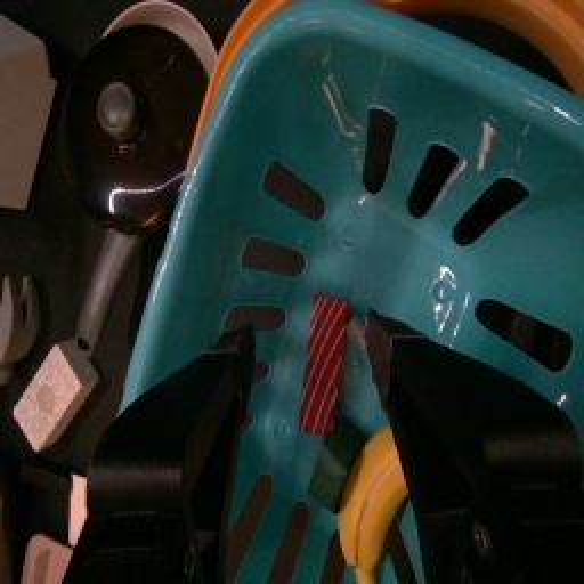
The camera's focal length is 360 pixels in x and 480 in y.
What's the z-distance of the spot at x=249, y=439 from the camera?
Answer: About 10.3 inches from the camera.
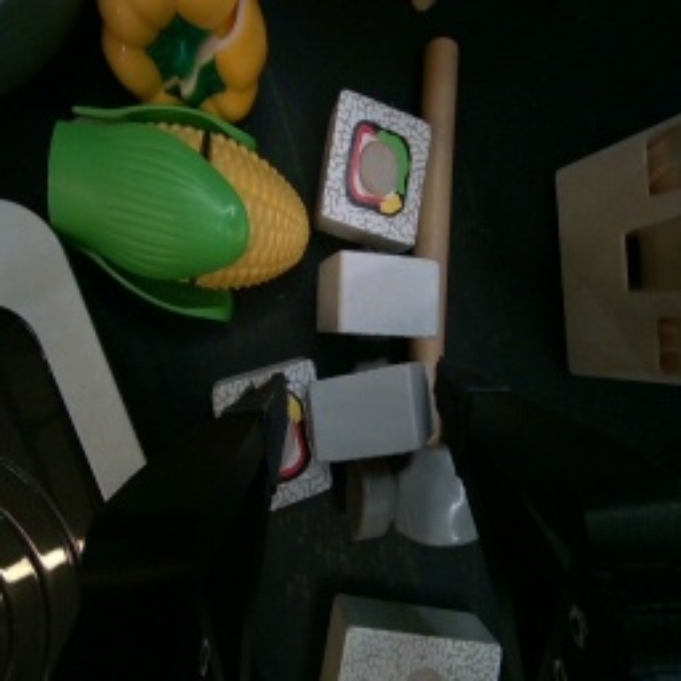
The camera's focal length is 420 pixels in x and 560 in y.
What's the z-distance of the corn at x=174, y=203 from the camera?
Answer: About 4.8 inches from the camera.
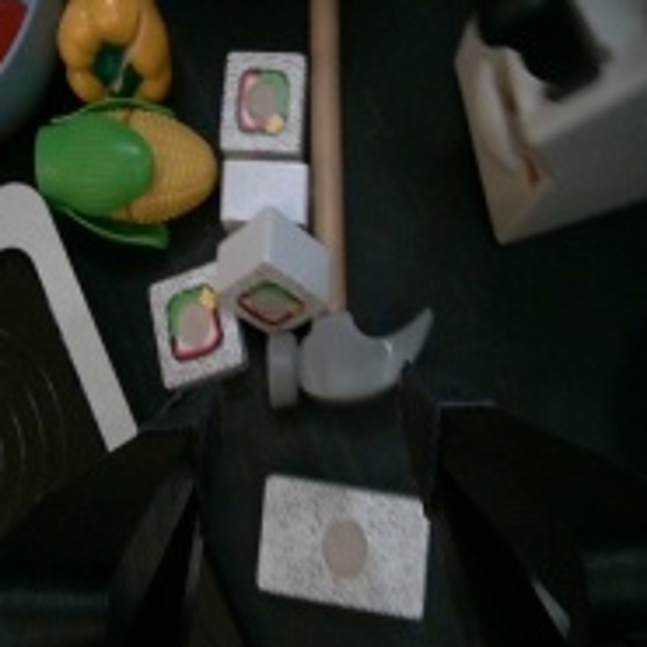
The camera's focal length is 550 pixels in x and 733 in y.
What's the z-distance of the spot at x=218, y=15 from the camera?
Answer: About 11.4 inches from the camera.
